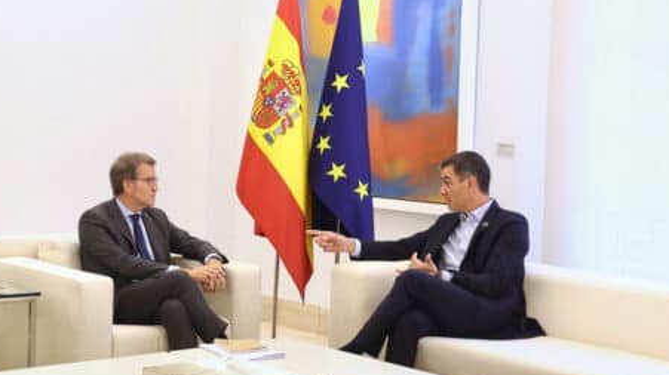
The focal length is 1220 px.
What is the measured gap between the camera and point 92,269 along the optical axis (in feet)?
20.1

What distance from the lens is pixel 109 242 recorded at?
6.09m

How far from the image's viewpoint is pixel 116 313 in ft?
19.8

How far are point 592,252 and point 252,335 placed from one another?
1985 millimetres

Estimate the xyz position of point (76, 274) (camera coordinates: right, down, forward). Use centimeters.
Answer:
(-121, 41, 569)

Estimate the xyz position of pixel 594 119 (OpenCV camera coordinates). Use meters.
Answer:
(1.45, -0.38, 6.85)

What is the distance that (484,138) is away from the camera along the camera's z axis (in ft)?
24.0

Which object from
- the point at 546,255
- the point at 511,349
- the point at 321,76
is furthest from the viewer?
the point at 321,76

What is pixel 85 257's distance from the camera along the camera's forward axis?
242 inches

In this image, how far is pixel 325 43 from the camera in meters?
8.41

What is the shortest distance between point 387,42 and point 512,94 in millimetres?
1096

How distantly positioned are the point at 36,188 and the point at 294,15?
2.56m

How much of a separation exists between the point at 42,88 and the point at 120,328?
2923mm

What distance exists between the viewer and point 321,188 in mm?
6450

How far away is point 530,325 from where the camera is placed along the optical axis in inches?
239

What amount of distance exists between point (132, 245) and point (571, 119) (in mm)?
2583

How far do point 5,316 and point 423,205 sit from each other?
9.18 ft

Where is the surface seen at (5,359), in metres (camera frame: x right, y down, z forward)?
(-1.65, 0.86, 6.05)

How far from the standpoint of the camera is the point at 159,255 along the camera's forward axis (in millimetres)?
6344

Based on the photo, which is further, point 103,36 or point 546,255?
point 103,36

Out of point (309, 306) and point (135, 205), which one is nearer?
point (135, 205)

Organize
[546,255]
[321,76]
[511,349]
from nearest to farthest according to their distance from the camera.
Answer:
1. [511,349]
2. [546,255]
3. [321,76]

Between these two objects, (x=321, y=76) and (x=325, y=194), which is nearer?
(x=325, y=194)
